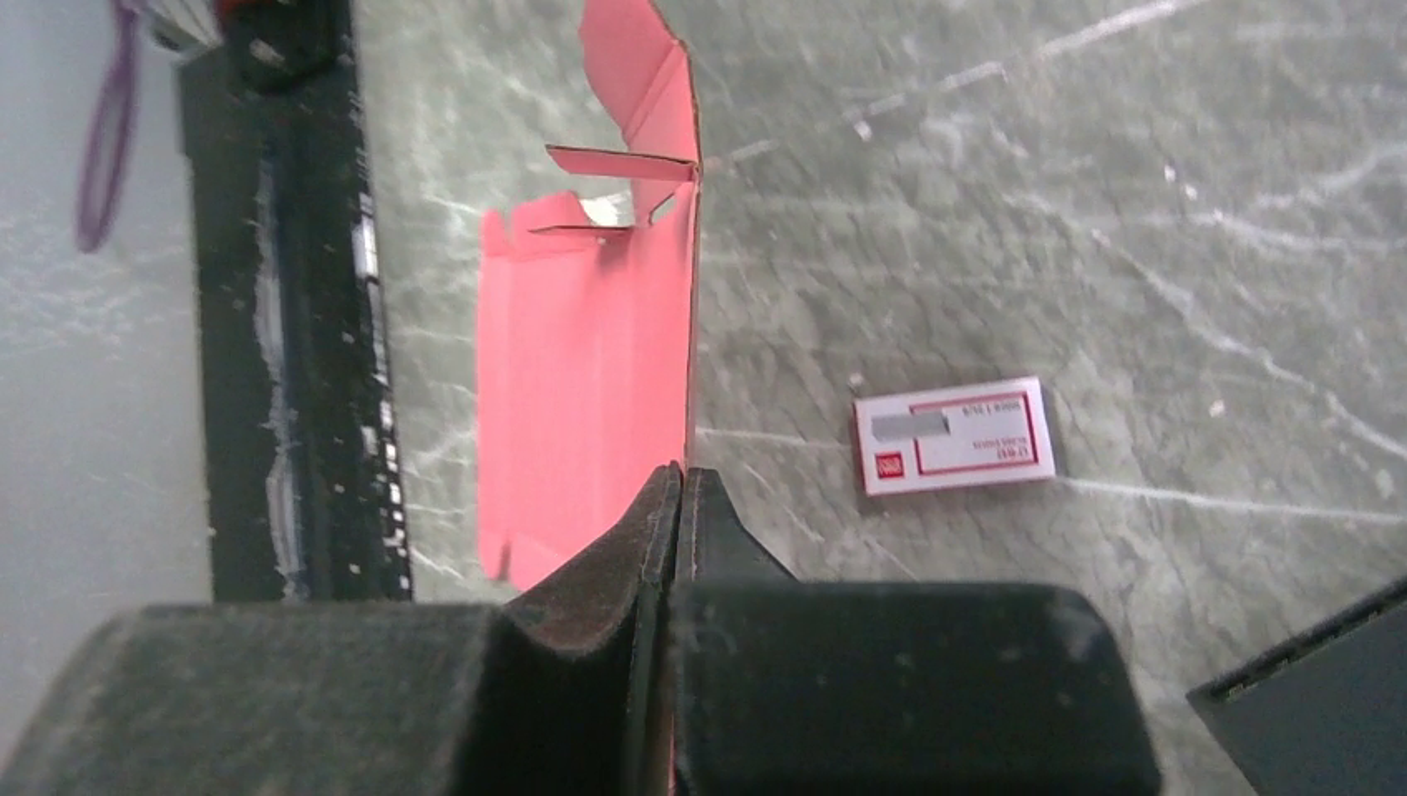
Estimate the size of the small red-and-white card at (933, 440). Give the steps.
Physical size: about 6.8 cm
Endpoints: (860, 450), (1048, 426)
Size in pixels = sqrt((1048 - 860)^2 + (450 - 426)^2) = 190 px
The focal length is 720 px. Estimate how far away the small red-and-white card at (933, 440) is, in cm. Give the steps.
Distance = focal length * physical size / size in pixels = 720 * 6.8 / 190 = 25.8 cm
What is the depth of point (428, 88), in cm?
39.0
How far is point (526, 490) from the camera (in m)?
0.314
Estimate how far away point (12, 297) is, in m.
0.449
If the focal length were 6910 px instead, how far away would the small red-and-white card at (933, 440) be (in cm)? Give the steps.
Distance = focal length * physical size / size in pixels = 6910 * 6.8 / 190 = 247.3 cm
